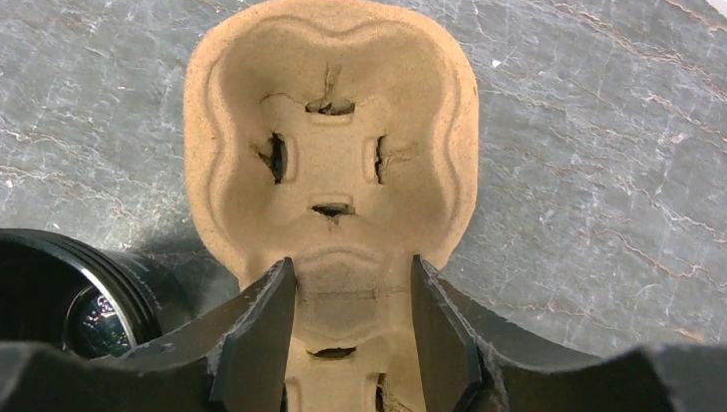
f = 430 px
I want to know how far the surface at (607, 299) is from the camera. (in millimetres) About 260 mm from the camera.
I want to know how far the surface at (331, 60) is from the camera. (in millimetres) About 166 mm from the camera.
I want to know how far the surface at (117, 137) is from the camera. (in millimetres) About 222 mm from the camera.
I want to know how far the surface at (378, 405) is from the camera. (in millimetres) About 194 mm from the camera.
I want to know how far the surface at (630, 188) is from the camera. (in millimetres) About 267 mm from the camera.
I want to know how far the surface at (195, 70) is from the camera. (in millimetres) About 148 mm from the camera.
